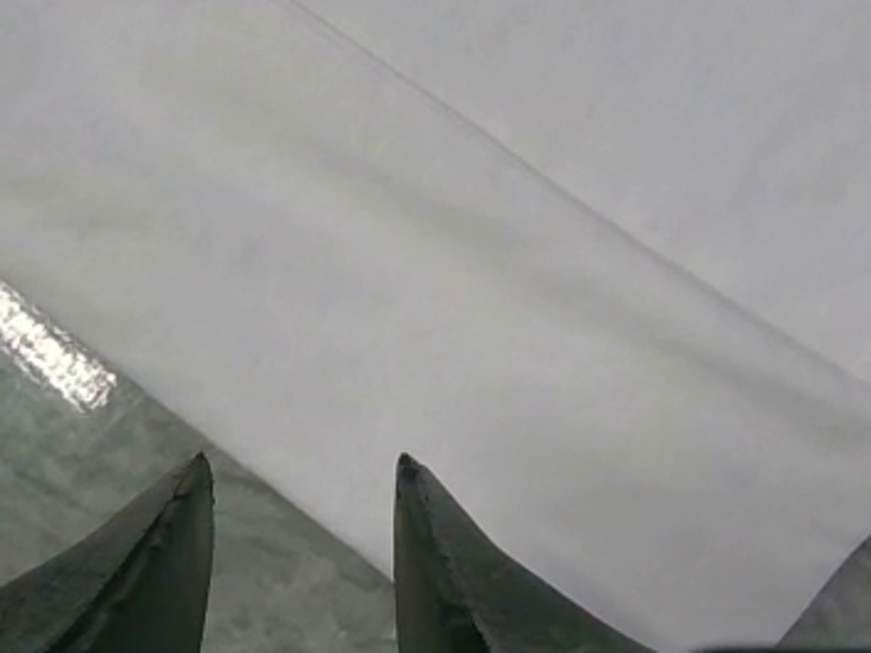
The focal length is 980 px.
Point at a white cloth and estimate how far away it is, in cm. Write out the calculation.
Pixel: (305, 253)
Endpoints: (89, 339), (307, 15)
Size in the image = sqrt((307 - 89)^2 + (339 - 15)^2) = 391 px
Actual size: about 9.6 cm
Distance from the camera = focal length * actual size / size in the image = 980 * 9.6 / 391 = 24.1 cm
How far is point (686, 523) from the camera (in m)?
0.228
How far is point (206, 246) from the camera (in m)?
0.240
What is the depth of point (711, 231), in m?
0.224
